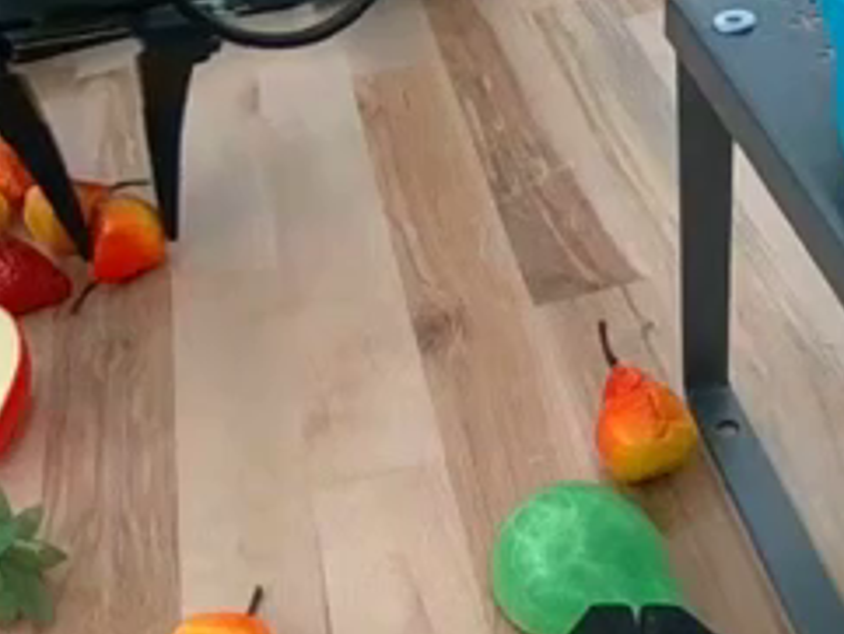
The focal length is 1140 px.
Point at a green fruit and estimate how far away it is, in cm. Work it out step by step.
Position in the image: (579, 558)
Opposite edges: (495, 580), (656, 532)
Span in pixels = √((656 − 495)² + (580 − 532)²) = 168 px
Actual span ≈ 4.7 cm
Depth = focal length × actual span ÷ span in pixels = 1140 × 4.7 ÷ 168 = 31.9 cm
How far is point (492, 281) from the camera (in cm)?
42.4
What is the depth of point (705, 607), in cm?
31.8
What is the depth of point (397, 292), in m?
0.428
